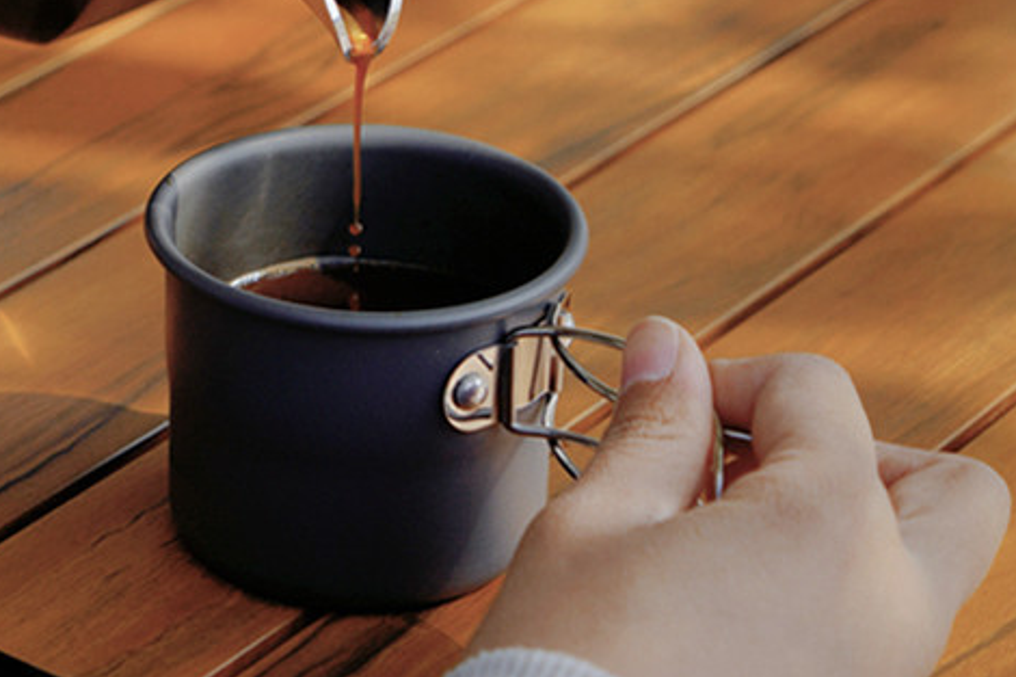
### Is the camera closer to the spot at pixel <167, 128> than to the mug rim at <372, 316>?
no

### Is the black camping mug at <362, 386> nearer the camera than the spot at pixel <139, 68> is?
yes

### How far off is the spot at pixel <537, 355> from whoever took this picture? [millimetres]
~642 mm

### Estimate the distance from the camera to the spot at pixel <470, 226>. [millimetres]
~686 mm

